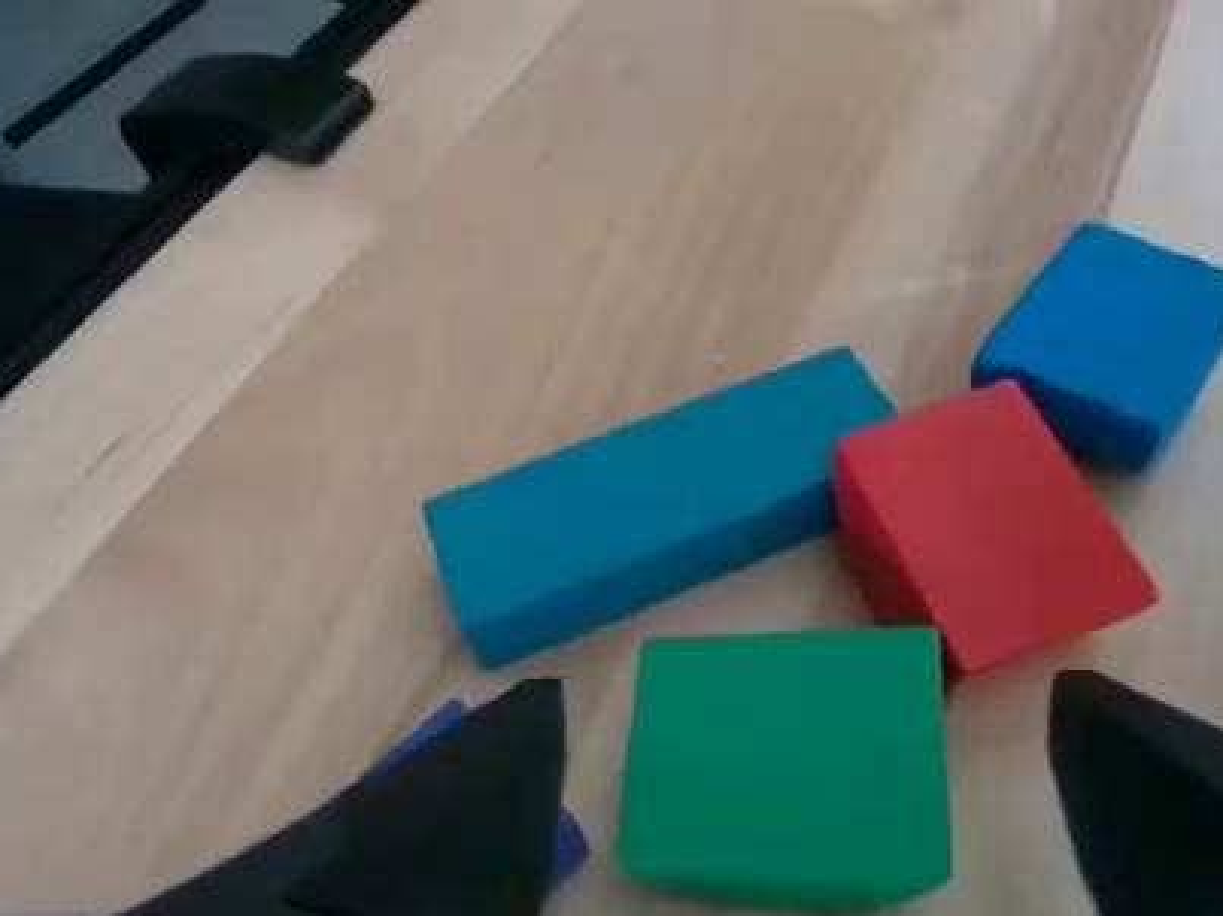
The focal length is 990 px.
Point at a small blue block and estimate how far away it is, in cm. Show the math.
Position in the image: (1112, 335)
Opposite edges: (1031, 286), (1201, 392)
Size in pixels = sqrt((1201 - 1031)^2 + (392 - 286)^2) = 200 px
Physical size ≈ 3.0 cm
Distance = focal length * physical size / size in pixels = 990 * 3.0 / 200 = 14.8 cm
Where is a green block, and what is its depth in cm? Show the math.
Position in the image: (787, 747)
Opposite edges: (626, 779), (944, 765)
Size in pixels = sqrt((944 - 626)^2 + (779 - 765)^2) = 318 px
Physical size ≈ 3.7 cm
Distance = focal length * physical size / size in pixels = 990 * 3.7 / 318 = 11.5 cm
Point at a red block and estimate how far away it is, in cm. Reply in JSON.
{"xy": [990, 556], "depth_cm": 13.0}
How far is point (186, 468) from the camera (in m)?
0.174
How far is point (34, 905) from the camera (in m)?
0.133
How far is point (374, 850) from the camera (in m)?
0.067
